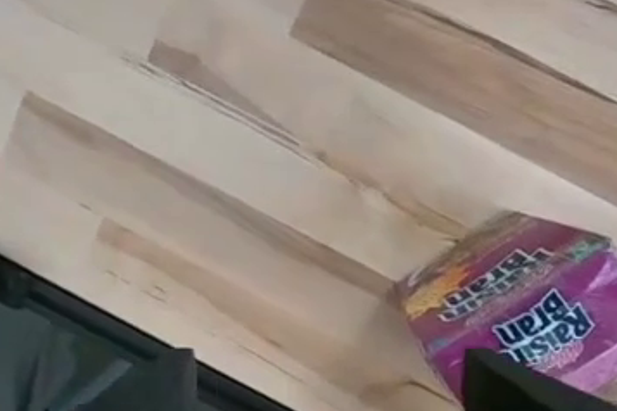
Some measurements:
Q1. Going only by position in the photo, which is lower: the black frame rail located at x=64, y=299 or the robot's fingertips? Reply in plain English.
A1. In the photo, the robot's fingertips appear lower than the black frame rail located at x=64, y=299.

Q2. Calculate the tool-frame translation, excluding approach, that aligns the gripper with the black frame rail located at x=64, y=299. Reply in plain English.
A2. You'd move 14.0 cm to the left and 7.5 cm down.

